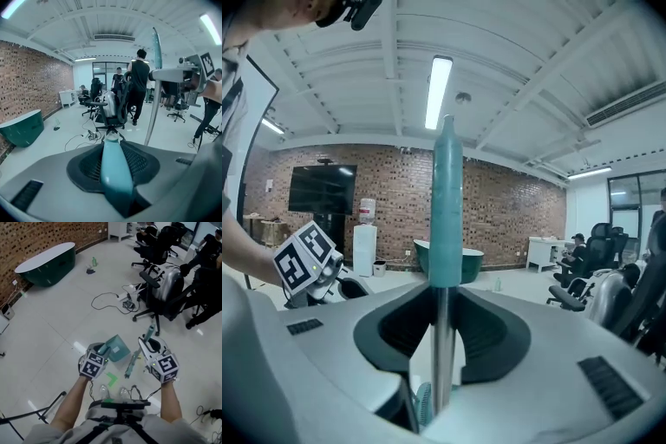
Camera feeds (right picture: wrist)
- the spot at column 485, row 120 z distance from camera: 77in
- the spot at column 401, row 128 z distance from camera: 84in
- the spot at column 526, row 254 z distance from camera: 118in
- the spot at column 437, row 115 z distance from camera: 58in
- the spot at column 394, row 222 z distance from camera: 93in
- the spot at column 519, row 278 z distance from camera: 91in
